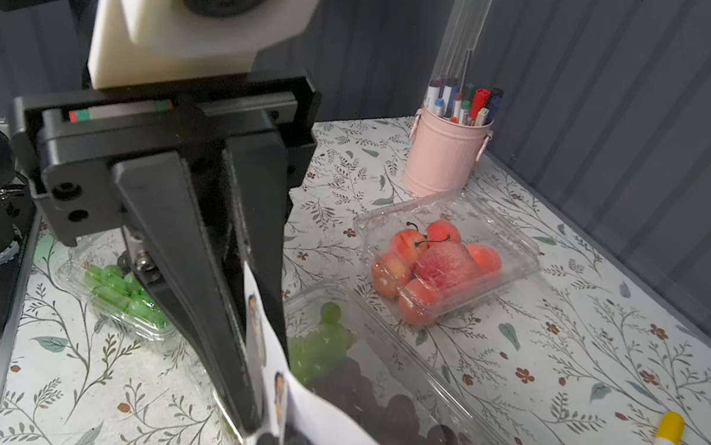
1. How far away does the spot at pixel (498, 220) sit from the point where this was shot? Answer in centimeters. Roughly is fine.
Roughly 49 centimeters.
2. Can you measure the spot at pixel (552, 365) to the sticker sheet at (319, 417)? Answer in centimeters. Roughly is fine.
They're about 41 centimeters apart.
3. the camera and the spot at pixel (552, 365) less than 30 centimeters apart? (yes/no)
no
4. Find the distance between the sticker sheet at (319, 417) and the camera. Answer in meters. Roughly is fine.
That's 0.09 meters.
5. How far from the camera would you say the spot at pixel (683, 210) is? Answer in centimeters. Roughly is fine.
The spot at pixel (683, 210) sits about 57 centimeters away.
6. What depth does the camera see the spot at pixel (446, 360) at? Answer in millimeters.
The depth is 413 millimeters.
